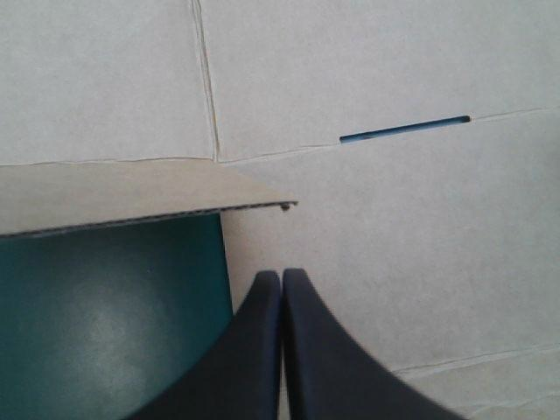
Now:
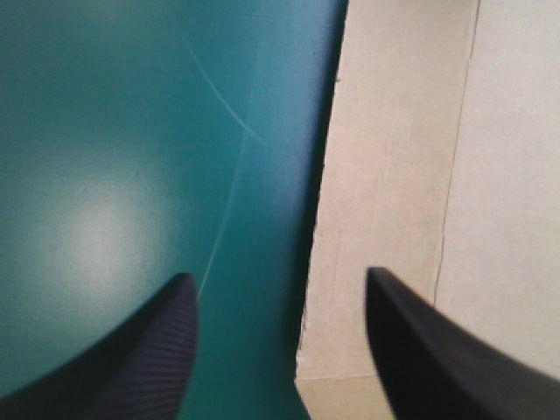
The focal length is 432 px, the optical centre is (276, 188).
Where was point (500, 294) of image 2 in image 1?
[301, 26]
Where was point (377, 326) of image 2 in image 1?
on the gripper
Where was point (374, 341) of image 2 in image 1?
on the gripper
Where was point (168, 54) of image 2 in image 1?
out of view
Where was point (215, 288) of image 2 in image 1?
out of view
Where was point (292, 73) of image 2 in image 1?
out of view
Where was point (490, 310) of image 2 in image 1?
[294, 50]
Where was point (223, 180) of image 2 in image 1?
out of view
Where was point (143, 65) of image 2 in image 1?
out of view
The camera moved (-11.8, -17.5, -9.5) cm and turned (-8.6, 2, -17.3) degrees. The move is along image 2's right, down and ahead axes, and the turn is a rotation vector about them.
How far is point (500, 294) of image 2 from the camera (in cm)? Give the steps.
Same point in image 1: (301, 26)
Lens distortion: small
Corrected for the turn = (301, 26) rotated by (8.6, -2, 17.3) degrees = (348, -37)
Shift in y = -37 - 294 = -331 px
Pixels from centre = -37 - 188 = -225 px
Depth = (focal length · move down - pixels from centre · move ahead) / shift = (432 · (-17.5) - (-225) · (-9.5)) / (-331) = (-7560 - 2137.5) / (-331) = -9697.5 / (-331) = 29.3 cm
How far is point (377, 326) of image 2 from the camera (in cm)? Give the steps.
Same point in image 1: it moves with the camera, so can't triangulate
Depth by eye ≈ 10.7 cm
